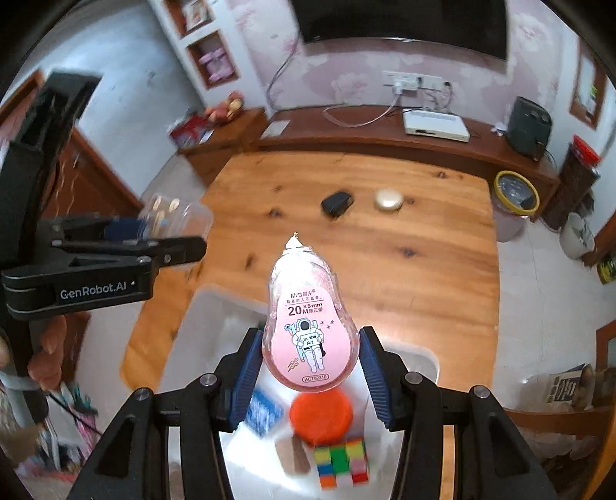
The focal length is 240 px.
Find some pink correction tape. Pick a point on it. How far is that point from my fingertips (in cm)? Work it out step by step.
Where the fingertips would meet: at (313, 337), depth: about 12.9 cm
Pink correction tape: at (311, 339), depth: about 10.2 cm
Forward = object depth - fingertip depth = 10.2 - 12.9 = -2.7 cm
Right of the fingertips: about -0.1 cm
Down from the fingertips: about -0.7 cm
Total distance = sqrt(forward^2 + right^2 + down^2) = sqrt((-2.7)^2 + (-0.1)^2 + (-0.7)^2) = 2.8 cm
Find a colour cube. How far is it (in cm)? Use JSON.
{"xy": [341, 464], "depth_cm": 19.3}
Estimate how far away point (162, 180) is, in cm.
197.8
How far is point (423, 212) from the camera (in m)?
0.377
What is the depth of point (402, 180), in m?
0.421
